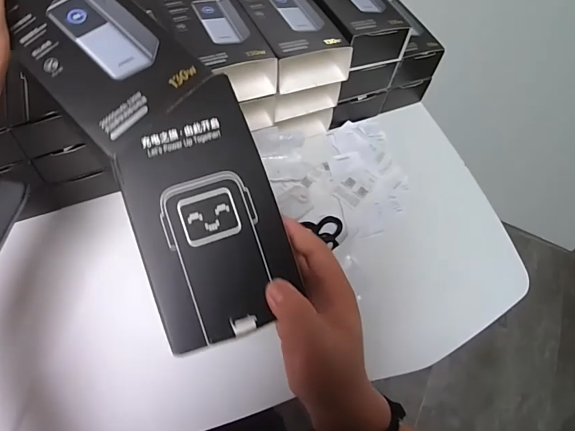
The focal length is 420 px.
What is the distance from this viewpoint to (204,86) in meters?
0.289

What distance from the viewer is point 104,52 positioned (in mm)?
268

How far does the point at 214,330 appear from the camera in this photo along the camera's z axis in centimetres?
26.7

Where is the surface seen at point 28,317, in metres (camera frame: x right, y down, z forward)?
(-0.302, 0.135, 0.434)

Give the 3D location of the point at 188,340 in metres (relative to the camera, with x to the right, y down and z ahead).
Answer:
(-0.060, 0.082, 0.261)

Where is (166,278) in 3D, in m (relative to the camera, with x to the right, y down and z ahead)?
(-0.076, 0.041, 0.262)

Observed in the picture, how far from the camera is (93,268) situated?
0.484 m

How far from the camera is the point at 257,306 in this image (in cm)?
27.8

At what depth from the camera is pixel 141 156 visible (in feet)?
0.874

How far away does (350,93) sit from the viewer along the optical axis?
0.575 m

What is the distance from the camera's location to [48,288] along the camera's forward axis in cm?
45.8

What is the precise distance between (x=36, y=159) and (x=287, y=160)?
340 millimetres

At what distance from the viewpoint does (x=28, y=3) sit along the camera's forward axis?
0.829 ft
